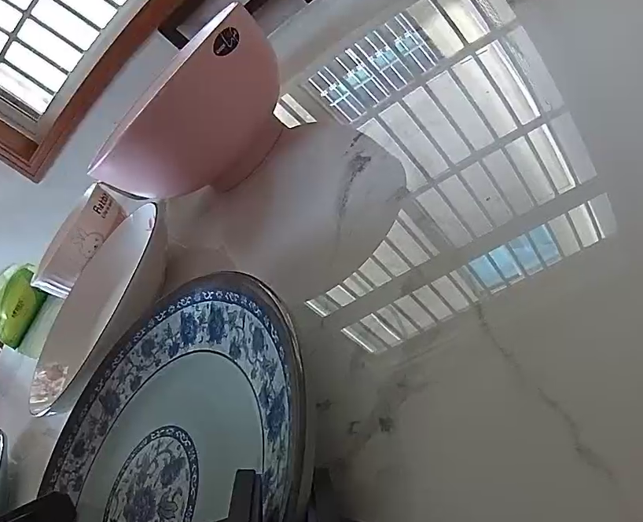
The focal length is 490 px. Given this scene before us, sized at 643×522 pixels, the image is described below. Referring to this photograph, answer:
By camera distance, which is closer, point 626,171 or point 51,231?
point 626,171

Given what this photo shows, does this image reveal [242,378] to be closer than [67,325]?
Yes

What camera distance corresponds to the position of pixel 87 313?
1.166 feet

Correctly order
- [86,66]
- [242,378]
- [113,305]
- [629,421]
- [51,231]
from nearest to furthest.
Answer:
[629,421], [242,378], [113,305], [86,66], [51,231]

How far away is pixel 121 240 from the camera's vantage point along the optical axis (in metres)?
0.361

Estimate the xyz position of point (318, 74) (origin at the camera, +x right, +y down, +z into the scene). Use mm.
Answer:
(0, -137, 334)

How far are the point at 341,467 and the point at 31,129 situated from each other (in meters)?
1.695

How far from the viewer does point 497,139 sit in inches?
6.14

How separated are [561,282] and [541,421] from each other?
35 millimetres

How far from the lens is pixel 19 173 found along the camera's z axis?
1363 mm

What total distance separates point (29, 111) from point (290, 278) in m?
1.667

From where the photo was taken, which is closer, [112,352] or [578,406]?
[578,406]

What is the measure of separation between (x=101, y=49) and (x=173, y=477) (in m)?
1.398

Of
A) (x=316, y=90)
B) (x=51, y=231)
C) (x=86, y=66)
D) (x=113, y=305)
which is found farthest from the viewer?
(x=51, y=231)

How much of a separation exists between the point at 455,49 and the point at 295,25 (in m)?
0.362

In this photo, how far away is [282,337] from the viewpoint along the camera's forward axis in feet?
0.436

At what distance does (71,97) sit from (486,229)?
4.622 ft

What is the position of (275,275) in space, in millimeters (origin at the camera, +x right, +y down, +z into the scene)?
(-19, 6, 201)

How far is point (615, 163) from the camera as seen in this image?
11.6 cm

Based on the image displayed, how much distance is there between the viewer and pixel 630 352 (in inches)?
3.36

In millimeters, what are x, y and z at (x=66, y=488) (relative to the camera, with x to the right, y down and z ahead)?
(-129, 111, 200)

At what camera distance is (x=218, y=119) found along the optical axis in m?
0.250

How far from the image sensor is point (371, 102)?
0.795ft
